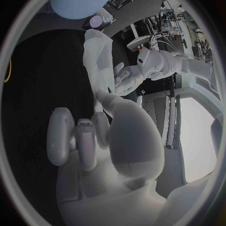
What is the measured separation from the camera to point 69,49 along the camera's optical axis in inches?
16.66

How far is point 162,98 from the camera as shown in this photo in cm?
200.4

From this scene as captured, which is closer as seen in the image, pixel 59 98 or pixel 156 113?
pixel 59 98

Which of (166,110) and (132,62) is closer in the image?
(166,110)

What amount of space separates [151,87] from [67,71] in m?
3.046

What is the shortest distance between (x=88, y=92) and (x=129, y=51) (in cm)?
253.3

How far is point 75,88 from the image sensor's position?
508 mm

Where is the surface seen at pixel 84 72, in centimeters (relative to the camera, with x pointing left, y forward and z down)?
(28.8, 59.3, -35.0)

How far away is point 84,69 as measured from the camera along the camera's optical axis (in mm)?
587

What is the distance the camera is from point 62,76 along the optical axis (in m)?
0.398

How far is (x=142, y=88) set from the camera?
2.674 metres

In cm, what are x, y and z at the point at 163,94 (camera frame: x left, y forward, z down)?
(-219.6, 211.8, -62.8)

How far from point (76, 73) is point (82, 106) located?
27.0 cm

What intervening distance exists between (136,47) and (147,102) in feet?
5.501

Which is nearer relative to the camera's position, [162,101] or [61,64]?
[61,64]

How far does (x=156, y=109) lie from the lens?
6.031 feet

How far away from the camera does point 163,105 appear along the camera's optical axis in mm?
1790
